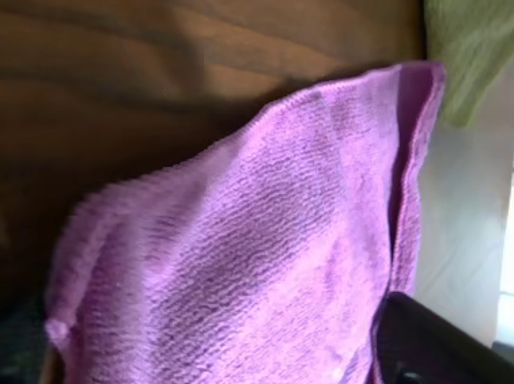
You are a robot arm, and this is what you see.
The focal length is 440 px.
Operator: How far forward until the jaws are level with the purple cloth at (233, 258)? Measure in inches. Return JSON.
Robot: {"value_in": 1.4}
